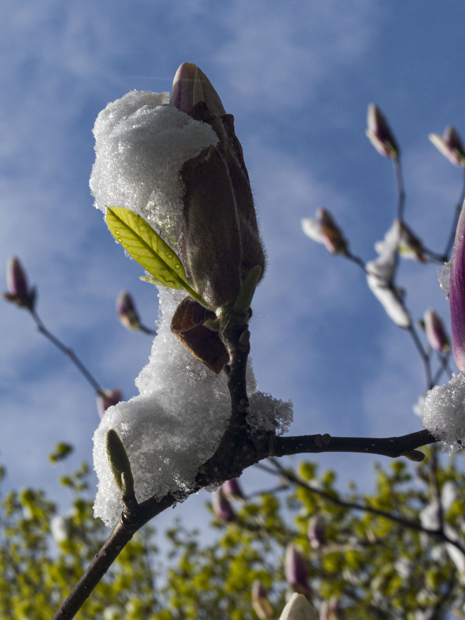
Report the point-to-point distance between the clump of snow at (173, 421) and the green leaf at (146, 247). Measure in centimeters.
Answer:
~4.0 cm.
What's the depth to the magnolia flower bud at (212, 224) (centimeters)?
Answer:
~16.5 cm.
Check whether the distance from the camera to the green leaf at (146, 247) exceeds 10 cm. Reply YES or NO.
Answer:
YES.
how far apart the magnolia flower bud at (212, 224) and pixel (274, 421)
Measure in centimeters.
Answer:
~4.5 cm.
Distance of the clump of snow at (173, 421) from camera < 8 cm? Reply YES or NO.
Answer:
NO.
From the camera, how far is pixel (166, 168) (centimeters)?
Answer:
~17.1 cm.
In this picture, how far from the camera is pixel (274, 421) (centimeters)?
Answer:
~17.1 cm.
